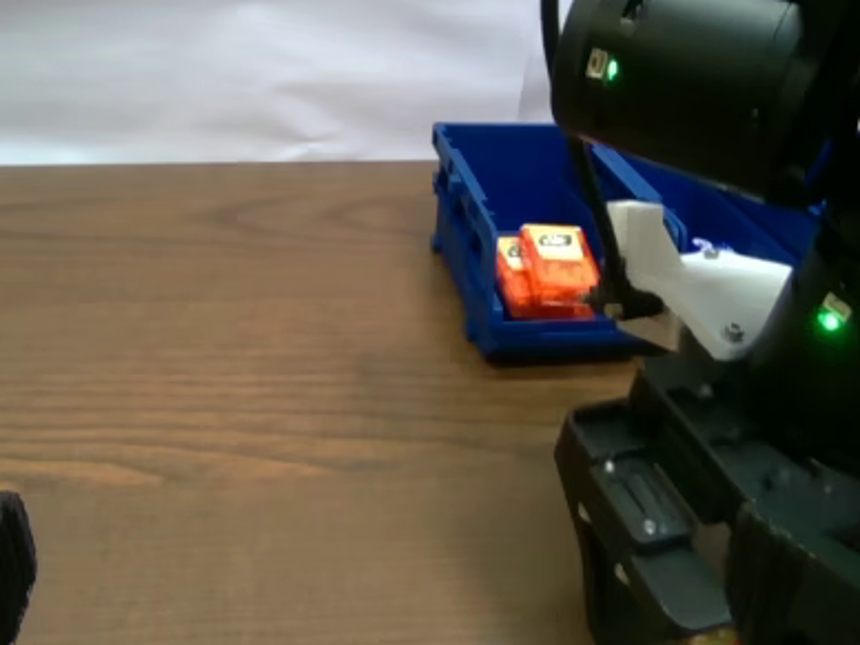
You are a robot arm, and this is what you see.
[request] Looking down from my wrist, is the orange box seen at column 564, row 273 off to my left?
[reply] no
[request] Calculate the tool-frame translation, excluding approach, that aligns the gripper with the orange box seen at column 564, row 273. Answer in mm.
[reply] The gripper should go 90 mm right and 96 mm down.
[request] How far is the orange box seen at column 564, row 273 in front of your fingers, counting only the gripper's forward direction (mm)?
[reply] Close to 283 mm.
